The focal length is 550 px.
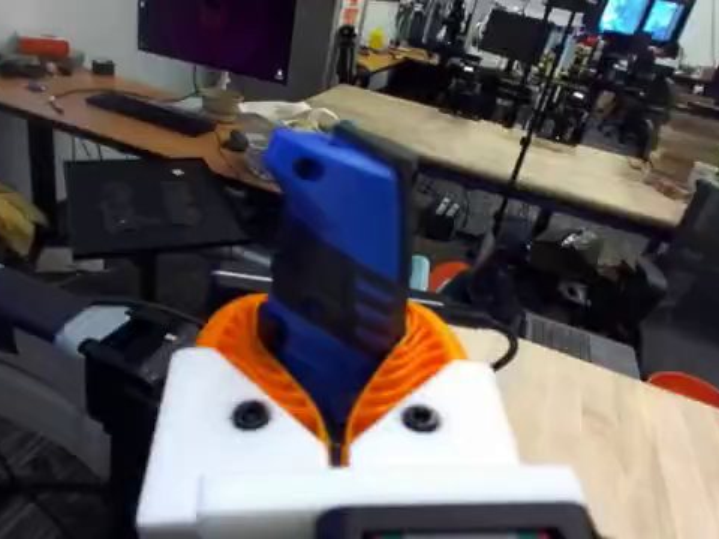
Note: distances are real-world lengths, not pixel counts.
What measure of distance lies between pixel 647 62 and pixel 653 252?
116.78 inches

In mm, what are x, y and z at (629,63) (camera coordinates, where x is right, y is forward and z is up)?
(2204, 4616, 1691)

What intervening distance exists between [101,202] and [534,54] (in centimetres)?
388.7

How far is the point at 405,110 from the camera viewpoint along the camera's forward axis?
2.390m

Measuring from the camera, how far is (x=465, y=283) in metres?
1.061

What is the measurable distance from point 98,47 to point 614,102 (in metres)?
4.014

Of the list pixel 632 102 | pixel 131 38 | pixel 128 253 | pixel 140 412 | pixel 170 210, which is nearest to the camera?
pixel 140 412

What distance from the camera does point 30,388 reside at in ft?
1.275

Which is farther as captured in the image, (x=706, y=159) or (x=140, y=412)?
(x=706, y=159)

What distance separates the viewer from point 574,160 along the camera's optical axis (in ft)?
7.780

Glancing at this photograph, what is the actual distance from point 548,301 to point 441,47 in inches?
65.05

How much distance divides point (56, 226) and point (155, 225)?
1503 mm

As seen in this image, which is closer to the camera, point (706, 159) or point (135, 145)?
point (135, 145)

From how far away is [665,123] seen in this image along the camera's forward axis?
221.9 cm

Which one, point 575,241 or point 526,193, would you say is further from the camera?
point 575,241

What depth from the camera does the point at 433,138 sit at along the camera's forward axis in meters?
2.090

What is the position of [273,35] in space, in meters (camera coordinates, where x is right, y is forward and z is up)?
(-0.250, 1.565, 0.680)

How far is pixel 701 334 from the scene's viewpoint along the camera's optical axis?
1923 mm

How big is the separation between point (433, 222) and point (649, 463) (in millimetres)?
1720

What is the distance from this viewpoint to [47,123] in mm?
1403

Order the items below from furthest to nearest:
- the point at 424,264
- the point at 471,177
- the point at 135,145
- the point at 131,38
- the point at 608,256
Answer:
the point at 608,256 → the point at 131,38 → the point at 471,177 → the point at 135,145 → the point at 424,264

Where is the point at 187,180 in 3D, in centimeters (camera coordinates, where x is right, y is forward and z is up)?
(-31.9, 99.7, 16.6)

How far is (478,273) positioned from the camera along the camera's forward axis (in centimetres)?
116.9
